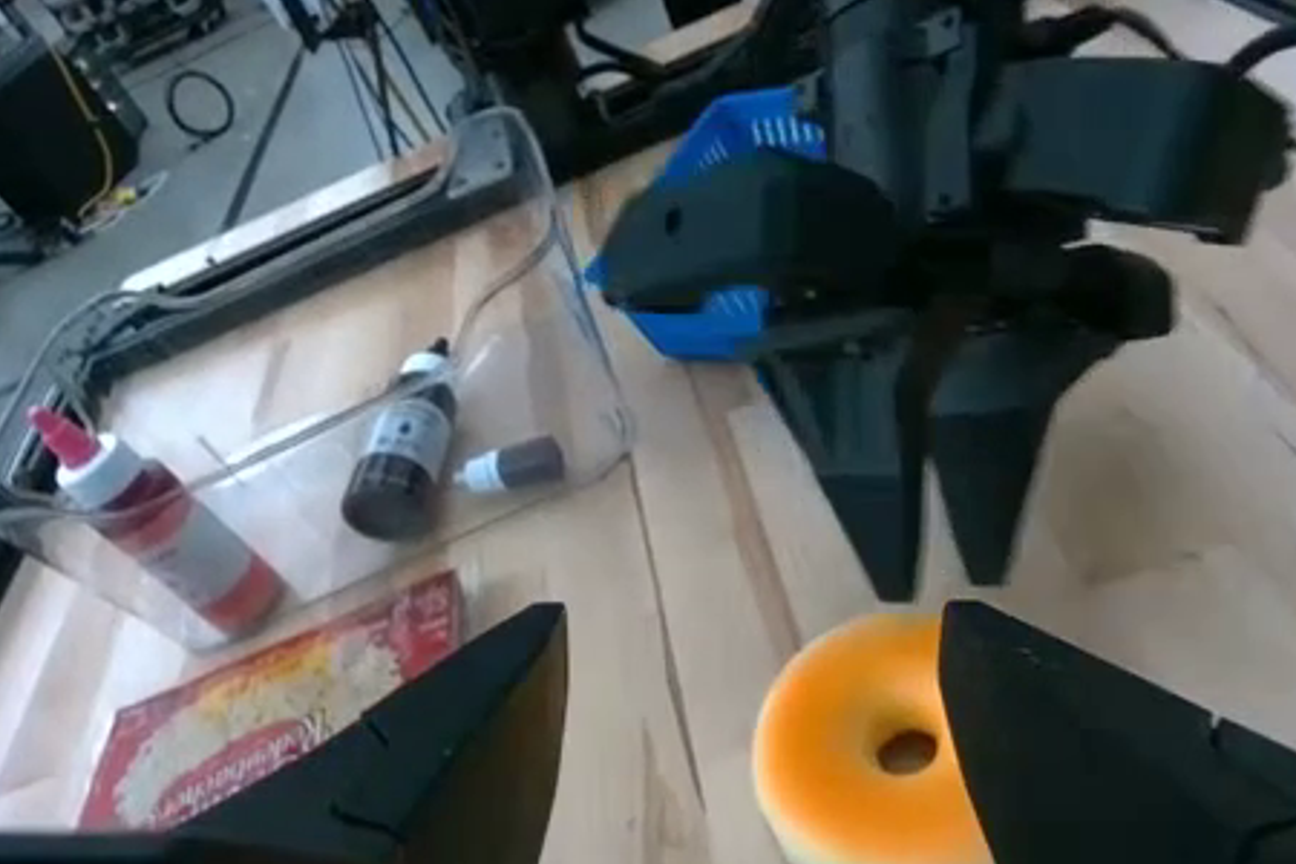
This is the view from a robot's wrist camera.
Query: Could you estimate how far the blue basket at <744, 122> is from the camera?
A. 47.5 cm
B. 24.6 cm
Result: A. 47.5 cm
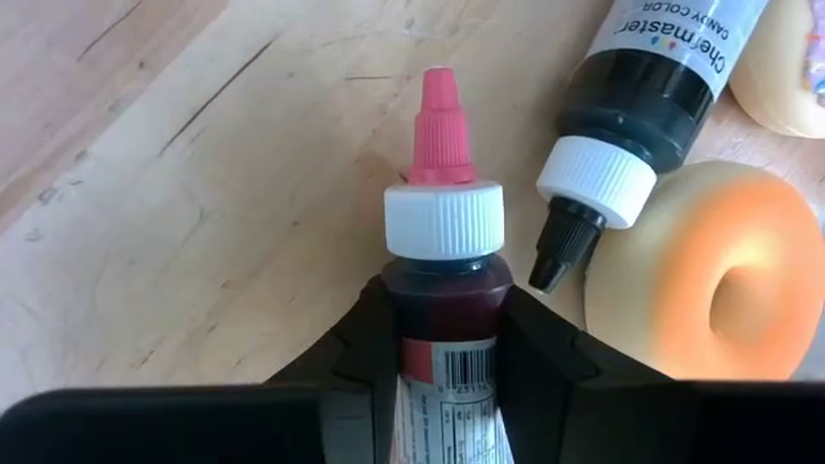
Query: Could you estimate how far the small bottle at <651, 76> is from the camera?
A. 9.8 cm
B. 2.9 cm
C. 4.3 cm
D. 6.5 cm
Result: A. 9.8 cm
